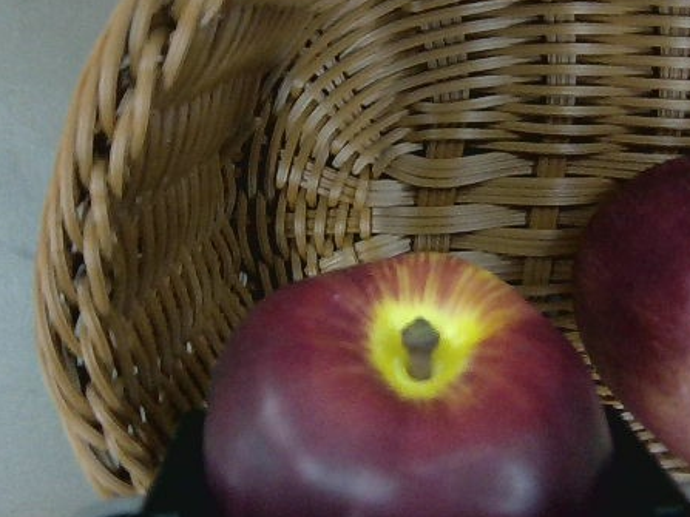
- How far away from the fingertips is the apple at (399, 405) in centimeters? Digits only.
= 4.4
